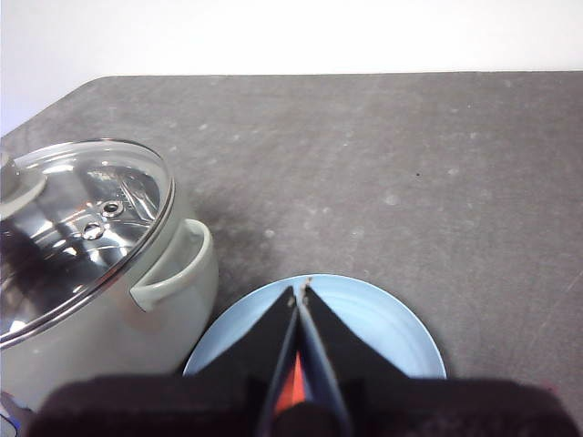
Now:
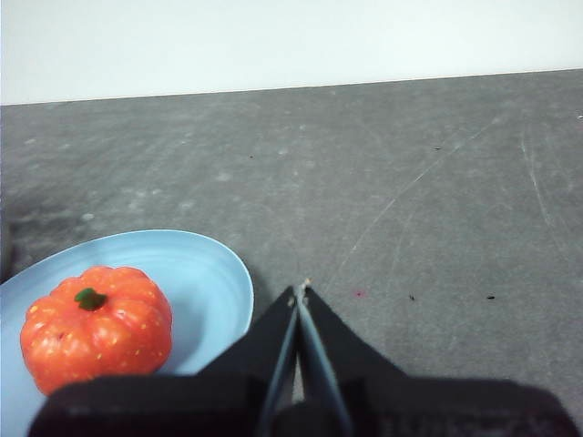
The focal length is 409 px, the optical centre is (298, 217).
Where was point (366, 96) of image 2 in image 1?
[550, 92]
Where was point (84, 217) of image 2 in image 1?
[266, 233]
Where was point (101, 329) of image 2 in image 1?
hidden
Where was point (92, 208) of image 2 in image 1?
[271, 223]
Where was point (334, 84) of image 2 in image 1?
[509, 68]
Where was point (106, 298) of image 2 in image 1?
hidden
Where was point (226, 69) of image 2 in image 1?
[386, 49]
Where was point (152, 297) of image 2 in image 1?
hidden
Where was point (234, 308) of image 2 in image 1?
hidden
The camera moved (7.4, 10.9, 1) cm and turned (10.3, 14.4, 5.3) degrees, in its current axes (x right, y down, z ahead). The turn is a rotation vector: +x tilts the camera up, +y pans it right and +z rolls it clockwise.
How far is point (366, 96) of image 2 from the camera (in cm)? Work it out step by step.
In image 1: (550, 92)
Lens distortion: small
Corrected for the turn = (550, 92) rotated by (-10.3, -14.4, -5.3) degrees = (411, 163)
Disparity in y = 163 - 96 = 67 px
Pixels from centre = 163 - 217 = -54 px
Depth = (focal length * move down - pixels from centre * move ahead) / disparity = (409 * 10.9 - (-54) * 1) / 67 = (4458.1 - (-54)) / 67 = 4512.1 / 67 = 67.3 cm
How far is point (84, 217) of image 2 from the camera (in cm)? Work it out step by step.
In image 1: (266, 233)
Lens distortion: small
Corrected for the turn = (266, 233) rotated by (-10.3, -14.4, -5.3) degrees = (161, 319)
Disparity in y = 319 - 217 = 102 px
Pixels from centre = 319 - 217 = 102 px
Depth = (focal length * move down - pixels from centre * move ahead) / disparity = (409 * 10.9 - 102 * 1) / 102 = (4458.1 - 102) / 102 = 4356.1 / 102 = 42.7 cm
